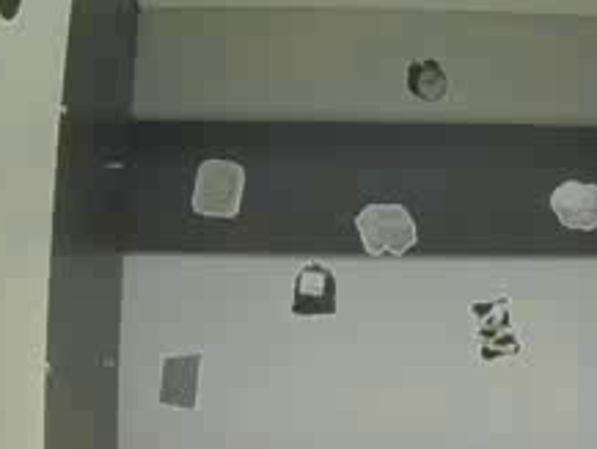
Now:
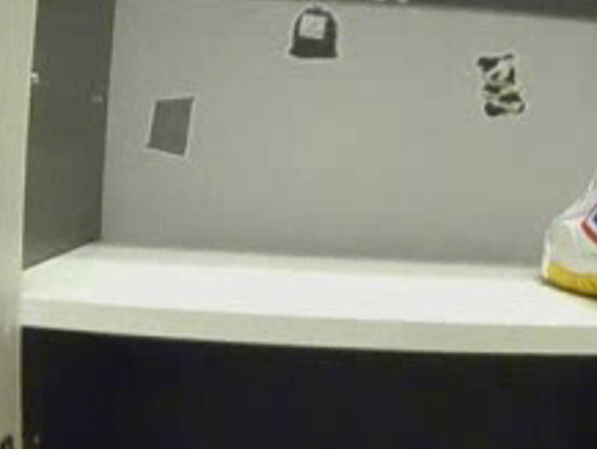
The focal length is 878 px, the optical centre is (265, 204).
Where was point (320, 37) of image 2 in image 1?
[319, 293]
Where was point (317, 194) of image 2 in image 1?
[322, 435]
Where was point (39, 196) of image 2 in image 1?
out of view
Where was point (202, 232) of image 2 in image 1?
out of view
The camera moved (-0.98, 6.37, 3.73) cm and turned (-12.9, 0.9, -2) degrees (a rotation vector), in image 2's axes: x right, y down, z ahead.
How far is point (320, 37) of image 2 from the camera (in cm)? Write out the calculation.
In image 1: (319, 293)
Lens distortion: too large to triangulate
Depth by eye ≈ 68.1 cm
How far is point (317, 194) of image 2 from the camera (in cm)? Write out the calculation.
In image 1: (322, 435)
Lens distortion: too large to triangulate
Depth by eye ≈ 69.0 cm
